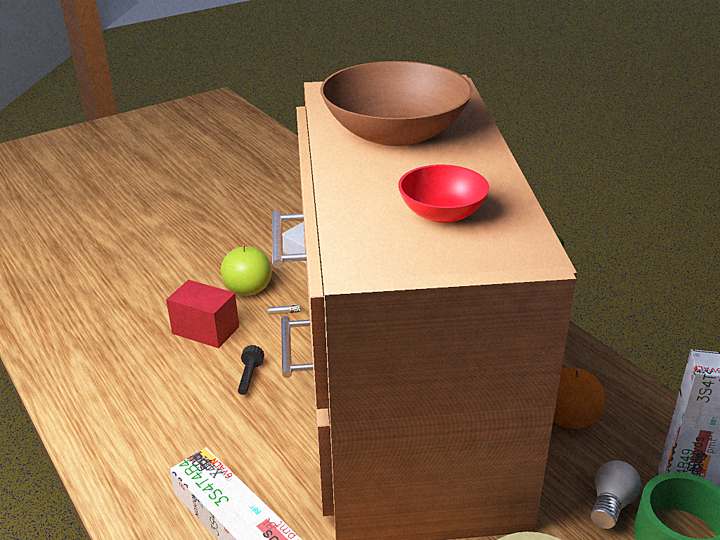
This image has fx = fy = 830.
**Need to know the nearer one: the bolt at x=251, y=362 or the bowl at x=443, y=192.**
the bowl

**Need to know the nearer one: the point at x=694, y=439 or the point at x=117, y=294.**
the point at x=694, y=439

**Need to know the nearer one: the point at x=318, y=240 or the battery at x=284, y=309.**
the point at x=318, y=240

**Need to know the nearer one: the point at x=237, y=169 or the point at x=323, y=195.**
the point at x=323, y=195

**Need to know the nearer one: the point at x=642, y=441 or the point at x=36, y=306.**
the point at x=642, y=441

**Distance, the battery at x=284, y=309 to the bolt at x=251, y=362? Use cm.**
roughly 13.1 centimetres

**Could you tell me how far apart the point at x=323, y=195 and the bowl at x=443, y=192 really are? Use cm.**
roughly 11.6 centimetres

